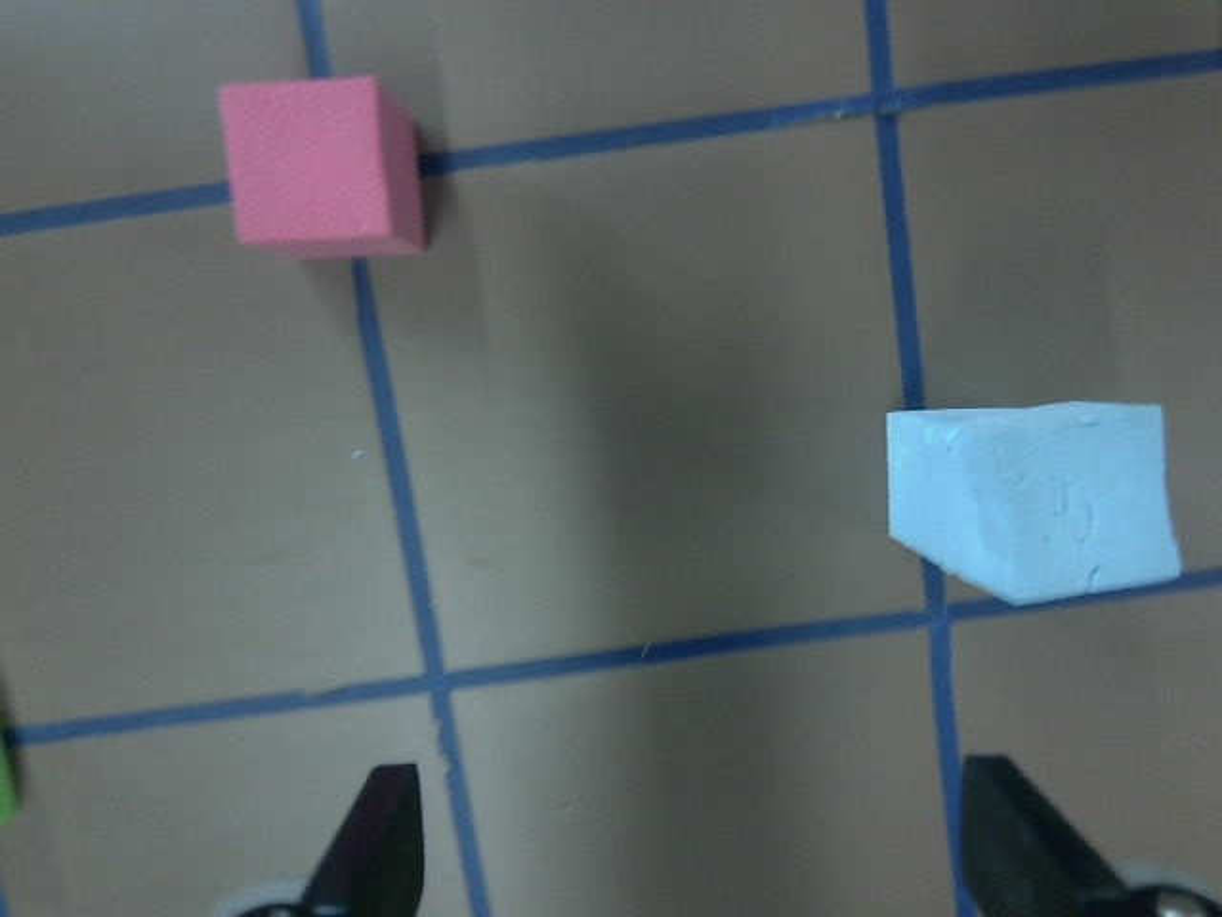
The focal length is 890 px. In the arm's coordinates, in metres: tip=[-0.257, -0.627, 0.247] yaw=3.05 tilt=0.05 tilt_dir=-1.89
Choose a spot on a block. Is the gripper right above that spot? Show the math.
Block: at (1037, 505)
Going straight down, the gripper lands at: (641, 549)
Error right in the image ~ 0.133 m
Error up in the image ~ 0.030 m
Image right, in the arm's axes = (cos(yaw), sin(yaw)) = (cos(3.05), sin(3.05)) = (-0.996, 0.091)
Image up, in the arm's axes = (-sin(yaw), cos(yaw)) = (-0.091, -0.996)
Move = error right * image right + error up * image up = 0.133 * (-0.996, 0.091) + 0.030 * (-0.091, -0.996) = (-0.135, -0.018) m
Target = tip + move = (-0.257, -0.627) + (-0.135, -0.018) = (-0.392, -0.645) m
Length of the move = sqrt((-0.135)**2 + (-0.018)**2) = 0.136 m
Lined up (within 0.02 m)? 0.136 >= 0.02, so no
